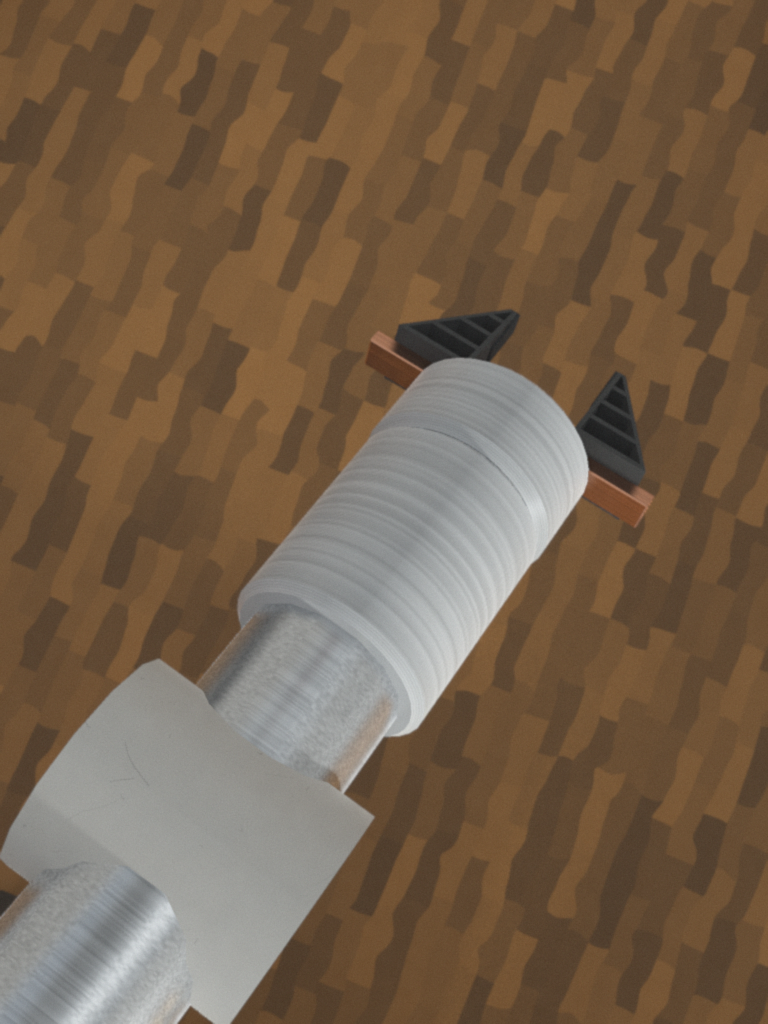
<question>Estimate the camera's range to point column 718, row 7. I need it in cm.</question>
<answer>approx. 151 cm</answer>
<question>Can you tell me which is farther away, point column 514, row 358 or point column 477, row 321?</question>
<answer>point column 514, row 358</answer>
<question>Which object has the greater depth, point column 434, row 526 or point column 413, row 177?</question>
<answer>point column 413, row 177</answer>
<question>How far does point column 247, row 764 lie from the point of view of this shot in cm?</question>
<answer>approx. 40 cm</answer>
